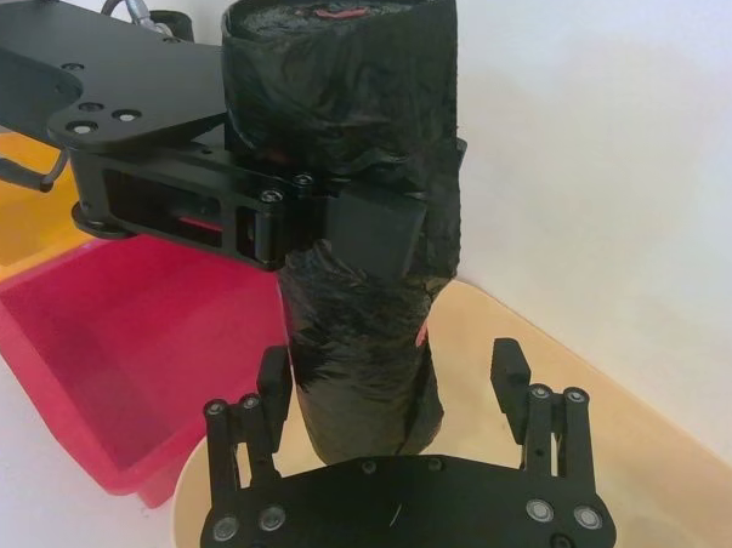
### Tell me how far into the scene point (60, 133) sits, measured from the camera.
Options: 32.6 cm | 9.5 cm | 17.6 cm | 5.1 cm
9.5 cm

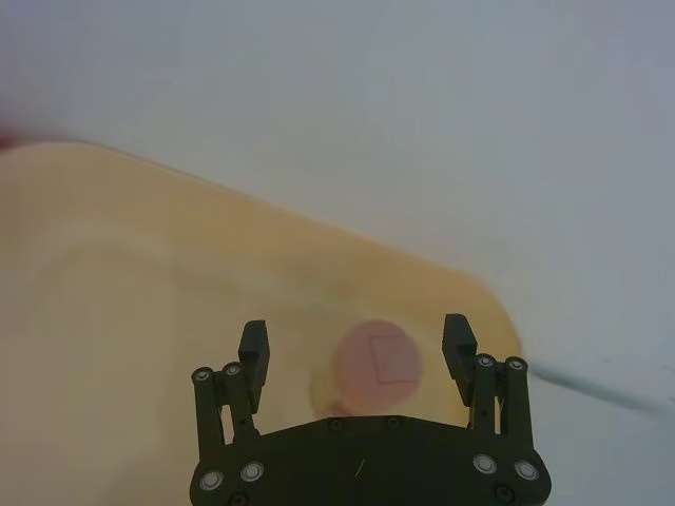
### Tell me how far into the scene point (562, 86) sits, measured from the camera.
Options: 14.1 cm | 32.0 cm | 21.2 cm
21.2 cm

